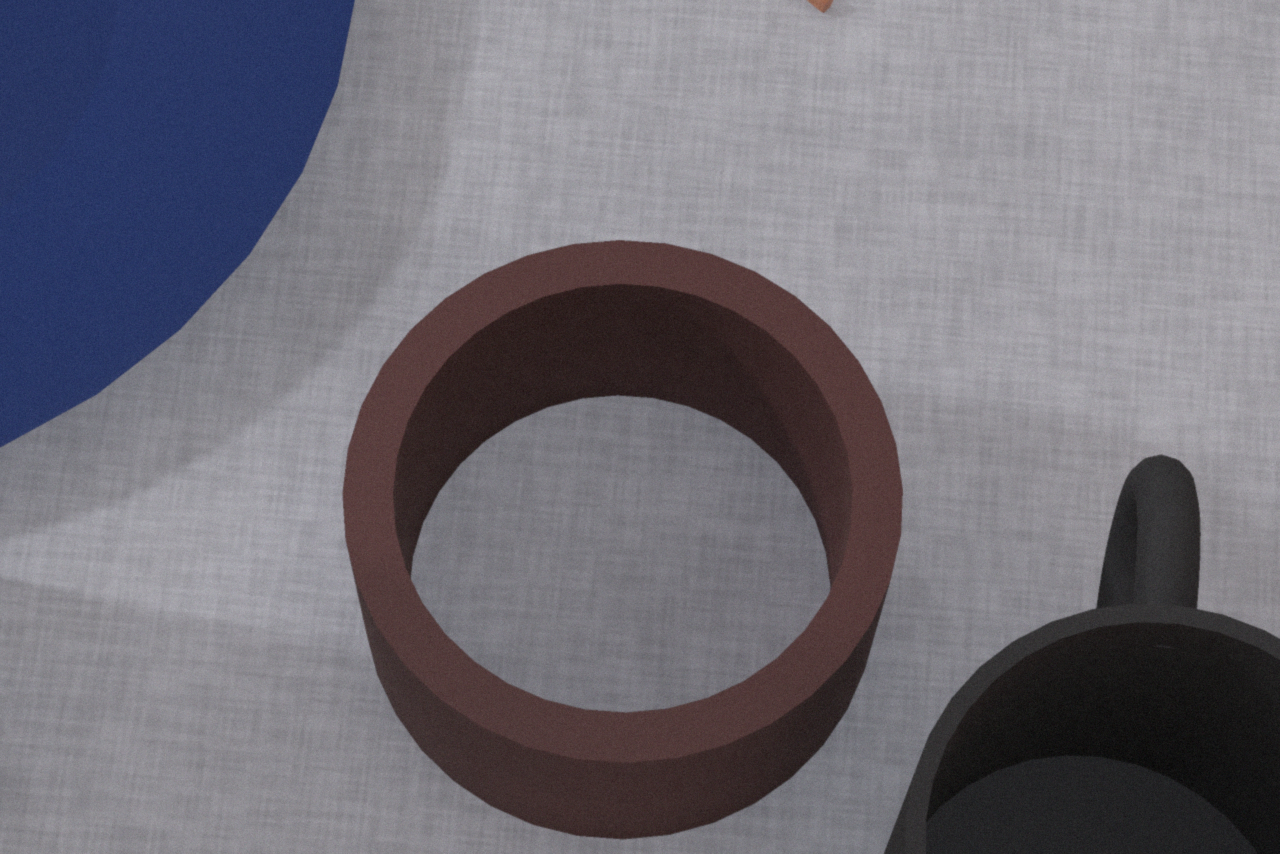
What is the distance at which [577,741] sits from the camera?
459 mm

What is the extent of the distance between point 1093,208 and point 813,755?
12.2 centimetres

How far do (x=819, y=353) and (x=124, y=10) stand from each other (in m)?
0.165

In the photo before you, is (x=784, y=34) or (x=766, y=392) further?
(x=784, y=34)

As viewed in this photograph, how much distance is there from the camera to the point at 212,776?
1.656 feet

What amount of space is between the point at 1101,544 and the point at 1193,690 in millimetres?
65

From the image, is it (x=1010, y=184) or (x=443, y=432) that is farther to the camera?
(x=1010, y=184)

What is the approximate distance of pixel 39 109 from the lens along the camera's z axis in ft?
1.807

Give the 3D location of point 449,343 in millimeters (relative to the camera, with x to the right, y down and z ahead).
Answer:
(-32, -14, 485)

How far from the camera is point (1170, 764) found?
1.632 ft

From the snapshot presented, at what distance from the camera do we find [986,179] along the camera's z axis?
55.3 centimetres

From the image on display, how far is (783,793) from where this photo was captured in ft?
1.658

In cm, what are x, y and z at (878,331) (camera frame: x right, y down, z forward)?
(4.5, -1.8, 54.0)

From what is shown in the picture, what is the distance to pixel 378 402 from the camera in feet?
1.577

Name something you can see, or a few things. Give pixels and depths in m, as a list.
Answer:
- mug [1114,715]: 0.482 m

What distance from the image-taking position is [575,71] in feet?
1.840

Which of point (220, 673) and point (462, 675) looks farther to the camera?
point (220, 673)

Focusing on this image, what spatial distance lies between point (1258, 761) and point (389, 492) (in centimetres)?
15.0
